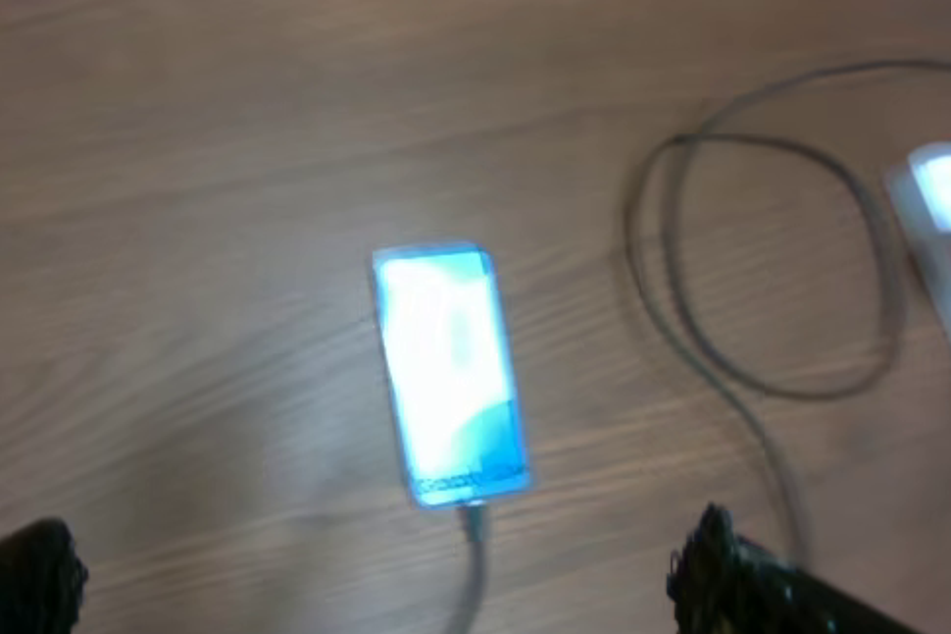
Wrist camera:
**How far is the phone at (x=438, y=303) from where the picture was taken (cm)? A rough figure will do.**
41 centimetres

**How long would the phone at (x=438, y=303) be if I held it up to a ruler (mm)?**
164 millimetres

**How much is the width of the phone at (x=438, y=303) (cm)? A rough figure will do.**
8 centimetres

